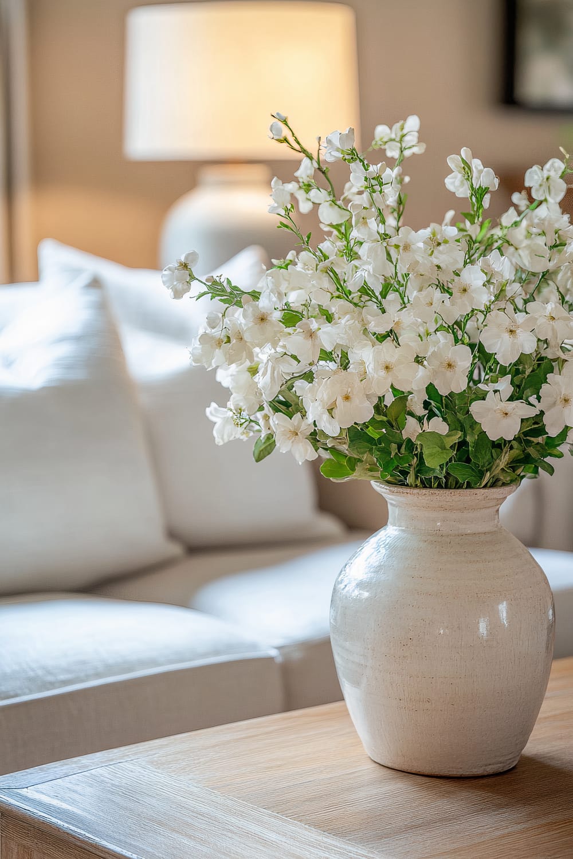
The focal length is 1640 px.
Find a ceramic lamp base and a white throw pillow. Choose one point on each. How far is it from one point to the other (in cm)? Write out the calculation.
Ceramic lamp base: pixel (223, 217), depth ≈ 323.4 cm
White throw pillow: pixel (183, 424), depth ≈ 252.4 cm
Offset across the image ≈ 41.2 cm
Depth offset = 323.4 − 252.4 = 71.0 cm
Distance = √(offset across the image² + depth offset²) = √(41.2² + 71.0²) = 82.1 cm
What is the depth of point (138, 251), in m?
3.774
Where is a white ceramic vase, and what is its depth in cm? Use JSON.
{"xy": [444, 635], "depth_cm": 150.2}
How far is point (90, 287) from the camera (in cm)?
250.1
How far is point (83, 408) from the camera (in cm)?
235.7
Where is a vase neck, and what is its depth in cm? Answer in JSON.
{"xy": [443, 508], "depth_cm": 153.2}
